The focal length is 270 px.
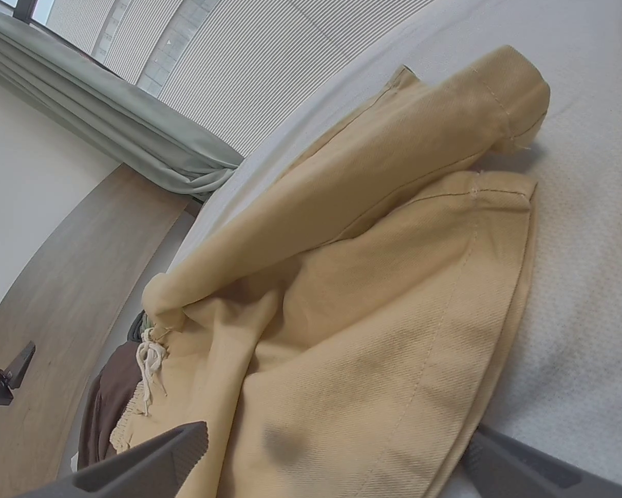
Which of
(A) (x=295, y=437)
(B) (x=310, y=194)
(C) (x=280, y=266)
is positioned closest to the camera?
(A) (x=295, y=437)

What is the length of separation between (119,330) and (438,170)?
1.052 meters

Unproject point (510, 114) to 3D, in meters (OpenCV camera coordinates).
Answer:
(0.066, -0.048, 0.073)

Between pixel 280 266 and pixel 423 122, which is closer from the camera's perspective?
pixel 423 122

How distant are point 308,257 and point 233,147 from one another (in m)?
1.292

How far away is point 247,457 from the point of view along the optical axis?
0.312 ft

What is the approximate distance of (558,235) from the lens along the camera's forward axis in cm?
6.1

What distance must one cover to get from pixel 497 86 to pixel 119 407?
48.4 centimetres

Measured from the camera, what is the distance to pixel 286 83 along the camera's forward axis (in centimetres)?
106.6

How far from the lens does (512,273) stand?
6.6cm

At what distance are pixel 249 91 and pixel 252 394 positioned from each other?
126.2 centimetres

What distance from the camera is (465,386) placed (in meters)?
0.058

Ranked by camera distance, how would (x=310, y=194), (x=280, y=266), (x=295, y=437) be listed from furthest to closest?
(x=280, y=266)
(x=310, y=194)
(x=295, y=437)

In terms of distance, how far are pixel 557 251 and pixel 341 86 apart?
0.542 metres

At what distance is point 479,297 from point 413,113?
0.064 metres

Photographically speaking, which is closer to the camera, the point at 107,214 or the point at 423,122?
the point at 423,122

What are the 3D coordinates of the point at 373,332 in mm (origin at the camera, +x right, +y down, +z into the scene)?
(22, 29, 88)

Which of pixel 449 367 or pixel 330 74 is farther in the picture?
pixel 330 74

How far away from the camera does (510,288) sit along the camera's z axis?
6.4 cm

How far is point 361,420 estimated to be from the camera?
0.074 meters

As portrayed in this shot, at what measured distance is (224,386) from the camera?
0.120 meters

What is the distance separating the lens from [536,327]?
0.174 ft

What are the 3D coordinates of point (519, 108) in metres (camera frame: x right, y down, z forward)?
(0.070, -0.051, 0.072)
